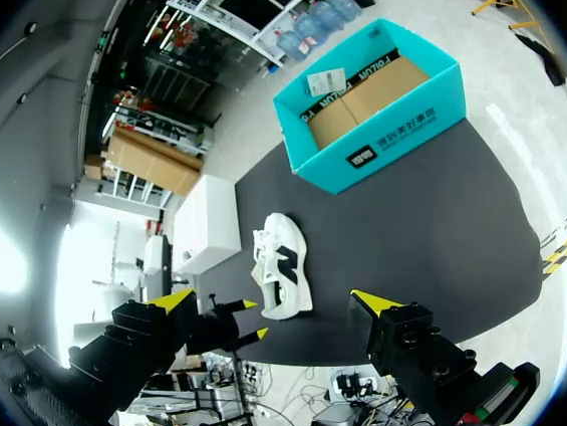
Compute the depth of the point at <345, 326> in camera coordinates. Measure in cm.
41.7 centimetres
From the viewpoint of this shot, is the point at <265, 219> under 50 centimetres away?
nope
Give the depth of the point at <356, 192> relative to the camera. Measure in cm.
48.1 centimetres
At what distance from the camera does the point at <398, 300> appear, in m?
0.352 metres
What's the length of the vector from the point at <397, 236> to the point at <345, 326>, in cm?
22.8 centimetres
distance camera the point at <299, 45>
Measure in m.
1.911 metres
